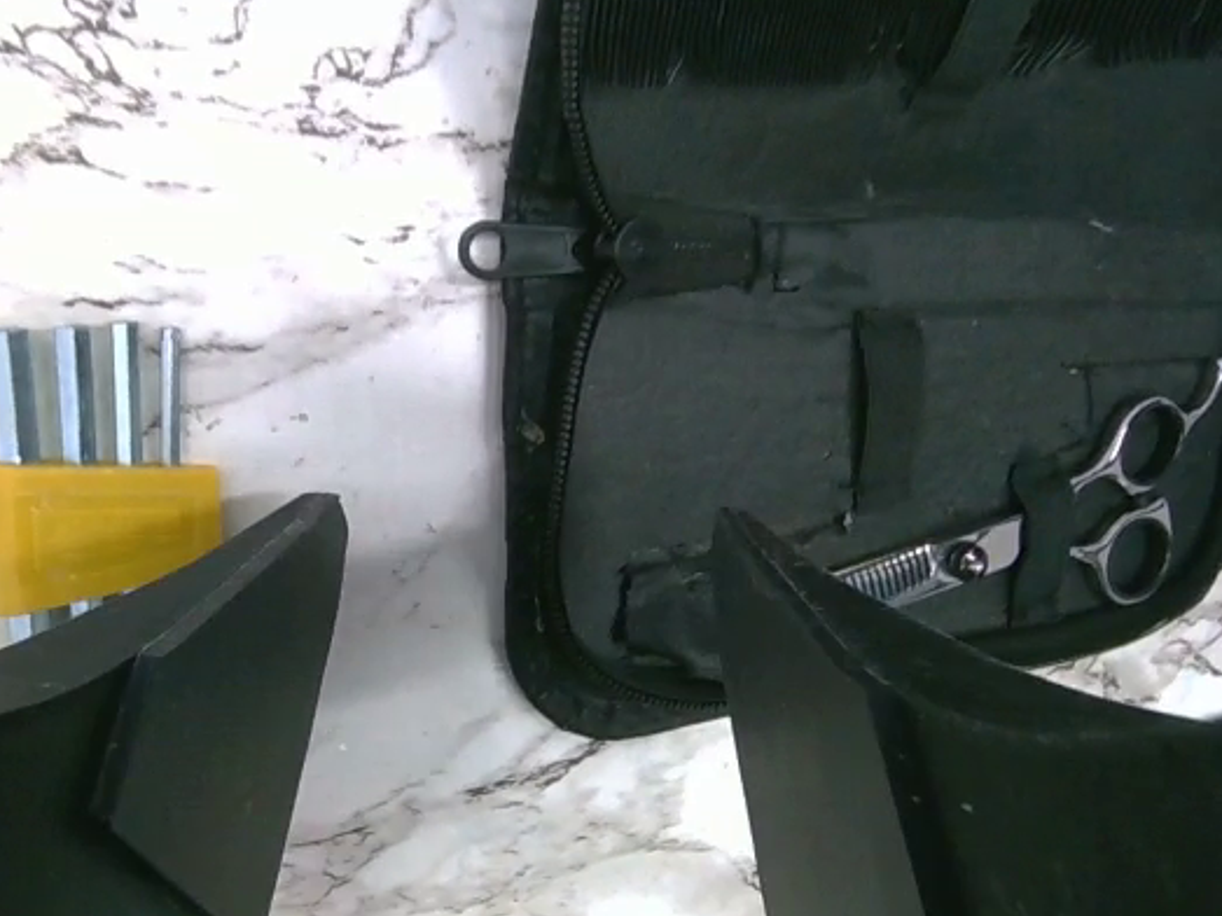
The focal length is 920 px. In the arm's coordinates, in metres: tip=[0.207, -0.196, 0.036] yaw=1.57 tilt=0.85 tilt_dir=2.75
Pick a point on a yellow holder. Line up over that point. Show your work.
Yellow holder: pixel (75, 533)
Going straight down, the gripper lands at: (473, 504)
Offset right in the picture ≈ -0.066 m
Offset up in the picture ≈ 0.002 m
Picture right, in the arm's axes = (cos(yaw), sin(yaw)) = (cos(1.57), sin(1.57)) = (0.001, 1.000)
Picture up, in the arm's axes = (-sin(yaw), cos(yaw)) = (-1.000, 0.001)
Move = offset right * picture right + offset up * picture up = -0.066 * (0.001, 1.000) + 0.002 * (-1.000, 0.001) = (-0.002, -0.066) m
New position = tip + move = (0.207, -0.196) + (-0.002, -0.066) = (0.205, -0.262) m
Length of the move = sqrt((-0.002)^2 + (-0.066)^2) = 0.066 m
Already lined up (within 0.02 m)? 0.066 >= 0.02, so no
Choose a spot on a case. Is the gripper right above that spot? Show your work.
Case: pixel (903, 176)
Going straight down, the gripper lands at: (473, 504)
Offset right in the picture ≈ 0.089 m
Offset up in the picture ≈ 0.062 m
Picture right, in the arm's axes = (cos(yaw), sin(yaw)) = (cos(1.57), sin(1.57)) = (0.001, 1.000)
Picture up, in the arm's axes = (-sin(yaw), cos(yaw)) = (-1.000, 0.001)
Move = offset right * picture right + offset up * picture up = 0.089 * (0.001, 1.000) + 0.062 * (-1.000, 0.001) = (-0.062, 0.089) m
New position = tip + move = (0.207, -0.196) + (-0.062, 0.089) = (0.145, -0.107) m
Length of the move = sqrt((-0.062)^2 + 0.089^2) = 0.108 m
Lined up (within 0.02 m)? 0.108 >= 0.02, so no
